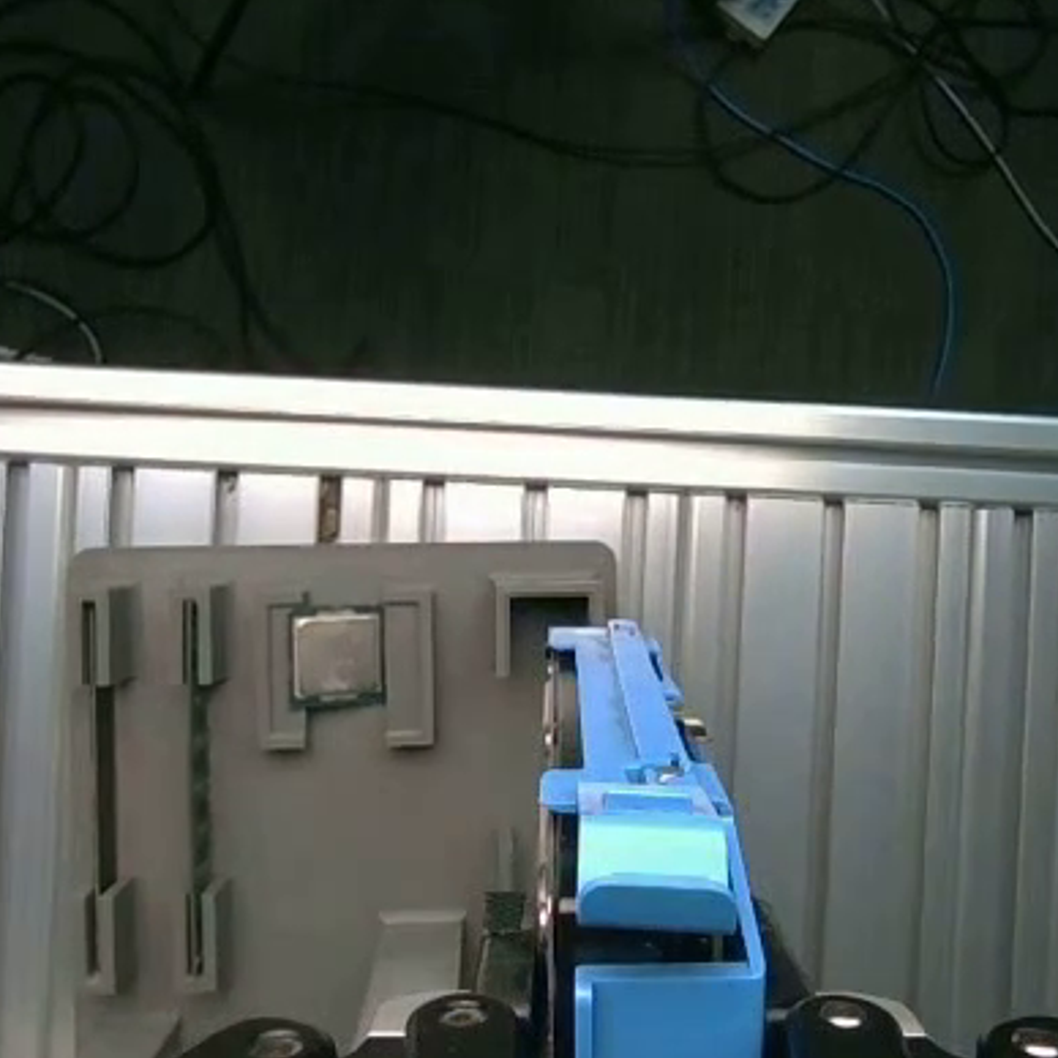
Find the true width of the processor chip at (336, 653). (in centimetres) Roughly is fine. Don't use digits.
three centimetres
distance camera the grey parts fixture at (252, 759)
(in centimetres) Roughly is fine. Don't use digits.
forty-one centimetres
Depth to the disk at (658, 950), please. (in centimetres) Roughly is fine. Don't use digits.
twelve centimetres
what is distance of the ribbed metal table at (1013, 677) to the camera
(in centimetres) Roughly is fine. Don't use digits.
forty-four centimetres
